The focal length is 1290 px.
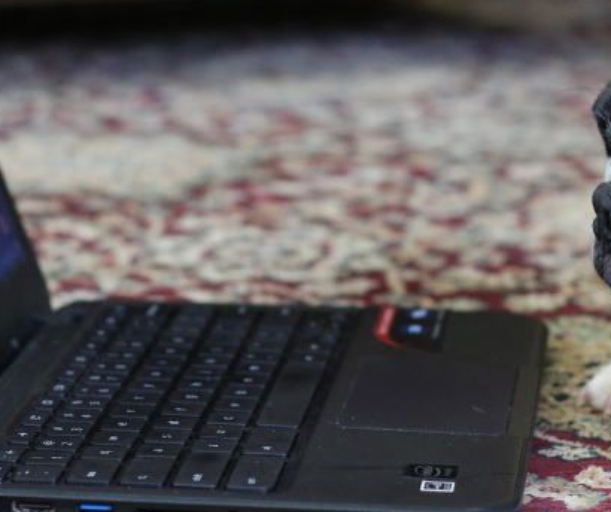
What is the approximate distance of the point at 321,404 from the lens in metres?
0.92

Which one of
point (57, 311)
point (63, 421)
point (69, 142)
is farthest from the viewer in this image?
point (69, 142)

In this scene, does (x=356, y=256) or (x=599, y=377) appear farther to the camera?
(x=356, y=256)

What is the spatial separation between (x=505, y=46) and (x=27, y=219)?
1244mm

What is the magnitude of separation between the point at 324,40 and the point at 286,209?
1.05 metres

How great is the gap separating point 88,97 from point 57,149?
318 millimetres

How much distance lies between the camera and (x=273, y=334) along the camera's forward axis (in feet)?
3.46

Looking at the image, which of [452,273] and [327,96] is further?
[327,96]

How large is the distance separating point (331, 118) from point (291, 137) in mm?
121

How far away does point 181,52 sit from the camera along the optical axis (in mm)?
2521

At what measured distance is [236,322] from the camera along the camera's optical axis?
1075mm

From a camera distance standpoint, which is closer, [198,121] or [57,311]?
[57,311]

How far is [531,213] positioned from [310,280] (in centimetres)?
35

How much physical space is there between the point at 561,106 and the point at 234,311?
1.12 m

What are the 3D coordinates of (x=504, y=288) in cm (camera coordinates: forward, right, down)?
(134, 21, 3)

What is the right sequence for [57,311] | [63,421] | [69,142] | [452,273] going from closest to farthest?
[63,421] < [57,311] < [452,273] < [69,142]

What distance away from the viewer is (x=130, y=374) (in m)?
0.97

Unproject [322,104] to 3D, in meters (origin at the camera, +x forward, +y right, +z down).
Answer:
(2.13, 0.03, -0.25)

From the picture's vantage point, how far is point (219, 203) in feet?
5.40

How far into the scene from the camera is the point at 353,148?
189cm

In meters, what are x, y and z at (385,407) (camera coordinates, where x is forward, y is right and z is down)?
(0.92, 0.06, 0.11)

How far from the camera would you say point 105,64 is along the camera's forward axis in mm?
2420

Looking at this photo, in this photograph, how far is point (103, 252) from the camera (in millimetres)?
1462
